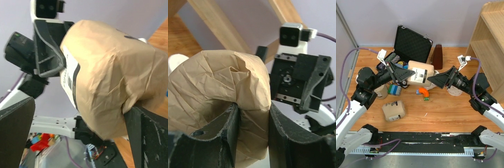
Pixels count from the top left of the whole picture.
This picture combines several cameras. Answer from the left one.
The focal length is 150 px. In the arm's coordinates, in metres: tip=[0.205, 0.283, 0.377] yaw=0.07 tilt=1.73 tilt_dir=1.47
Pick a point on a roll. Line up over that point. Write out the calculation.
Roll: pixel (112, 73)
Where the gripper would land: (78, 101)
Error right in the image: about 0.047 m
Error up in the image: about -0.009 m (measured in the arm's xy plane; from this camera angle, the point appears above the landing spot)
Image right, in the arm's axes = (cos(yaw), sin(yaw)) = (cos(0.07), sin(0.07)) = (0.998, 0.070)
Image up, in the arm's axes = (-sin(yaw), cos(yaw)) = (-0.070, 0.998)
Move = error right * image right + error up * image up = 0.047 * (0.998, 0.070) + (-0.009) * (-0.070, 0.998) = (0.048, -0.006) m
Target = tip + move = (0.205, 0.283) + (0.048, -0.006) = (0.253, 0.277) m
Distance to move = sqrt(0.048^2 + (-0.006)^2) = 0.048 m
Lined up before moving (within 0.02 m)? 0.048 >= 0.02, so no
